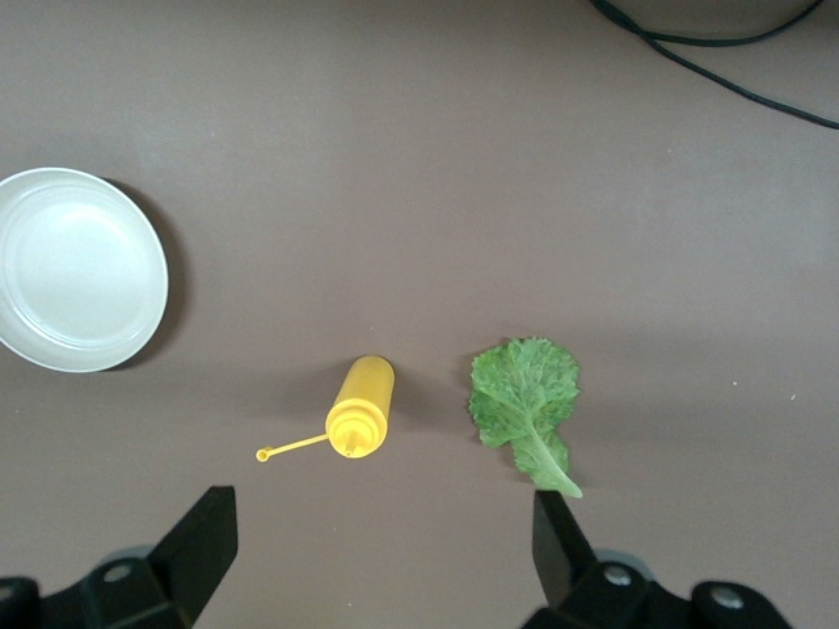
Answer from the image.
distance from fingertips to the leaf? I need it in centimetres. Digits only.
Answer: 35.9
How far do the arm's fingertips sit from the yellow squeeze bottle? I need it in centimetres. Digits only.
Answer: 21.5
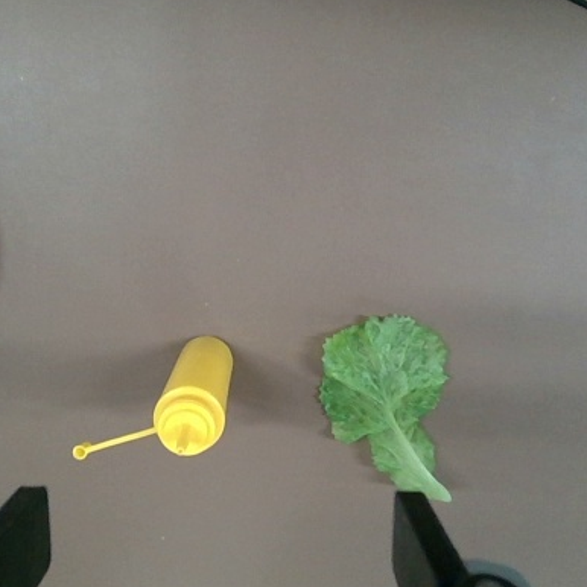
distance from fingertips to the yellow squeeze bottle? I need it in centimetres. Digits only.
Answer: 21.3
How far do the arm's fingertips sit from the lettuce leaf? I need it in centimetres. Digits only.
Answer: 35.8
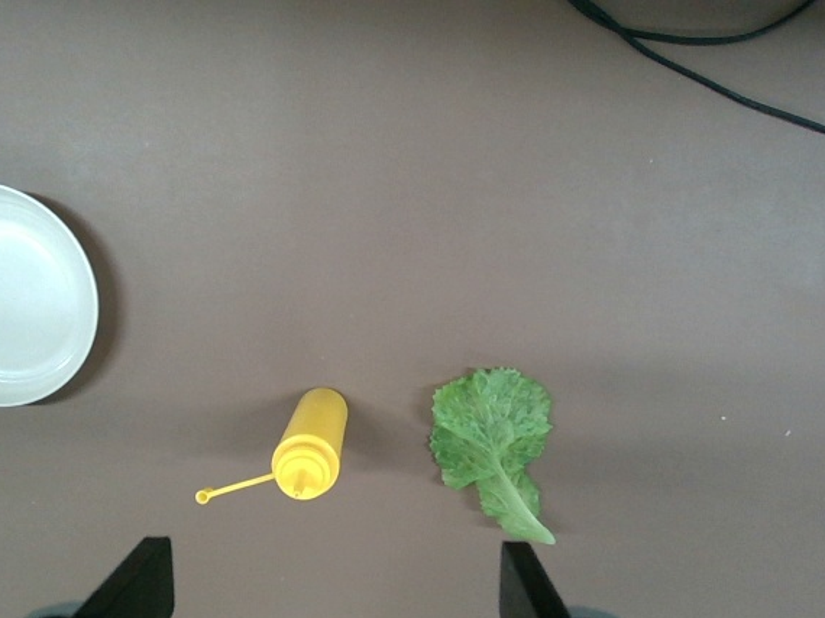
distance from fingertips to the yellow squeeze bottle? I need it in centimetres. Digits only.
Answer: 21.5
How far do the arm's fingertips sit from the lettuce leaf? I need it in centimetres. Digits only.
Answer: 36.0
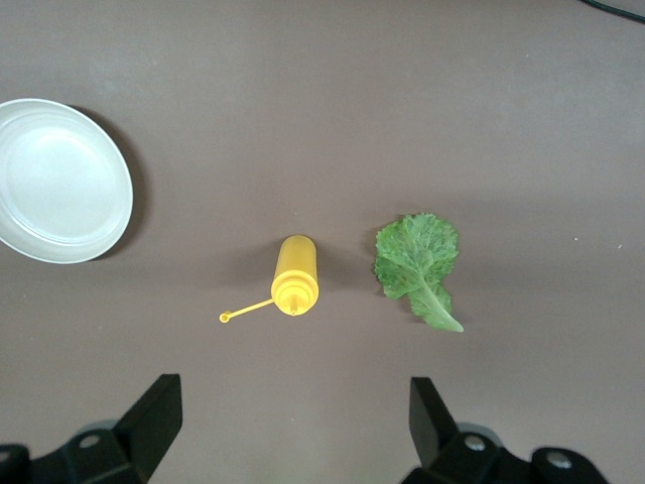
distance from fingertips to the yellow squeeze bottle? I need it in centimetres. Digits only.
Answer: 21.1
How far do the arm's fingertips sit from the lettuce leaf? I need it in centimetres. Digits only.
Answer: 36.8
